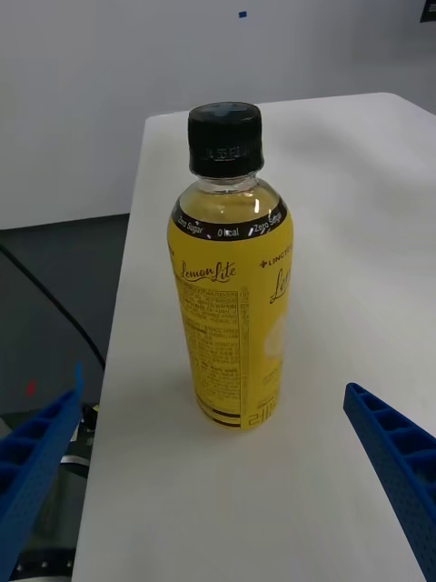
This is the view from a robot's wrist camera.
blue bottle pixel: not found
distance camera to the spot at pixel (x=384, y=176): 53 centimetres
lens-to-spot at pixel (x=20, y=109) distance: 149 centimetres
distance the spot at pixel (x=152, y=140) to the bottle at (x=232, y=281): 63 centimetres
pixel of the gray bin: no gray bin in view
